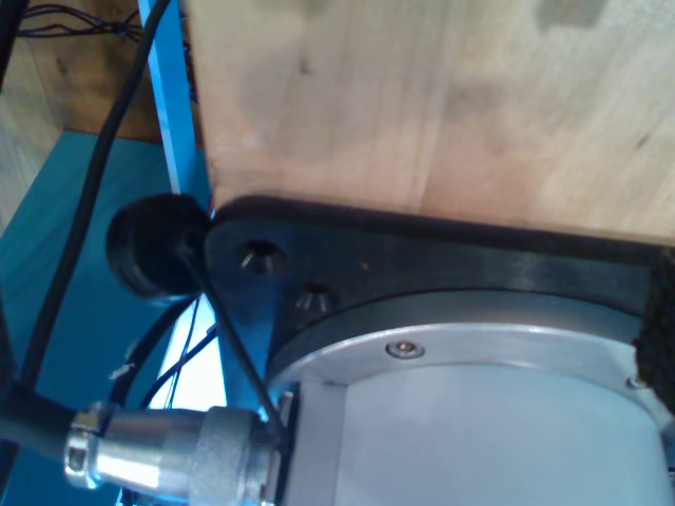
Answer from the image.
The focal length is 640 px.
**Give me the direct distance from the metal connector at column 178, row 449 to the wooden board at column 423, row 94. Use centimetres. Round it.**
roughly 10 cm

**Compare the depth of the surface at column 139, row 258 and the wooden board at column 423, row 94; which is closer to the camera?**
The wooden board at column 423, row 94 is closer to the camera.

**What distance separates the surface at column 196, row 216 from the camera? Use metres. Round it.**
Its depth is about 0.14 m.

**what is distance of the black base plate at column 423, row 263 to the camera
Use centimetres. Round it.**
I'd estimate 13 cm.

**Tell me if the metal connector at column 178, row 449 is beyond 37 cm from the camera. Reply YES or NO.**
NO

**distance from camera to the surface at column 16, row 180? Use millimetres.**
Close to 1087 mm.

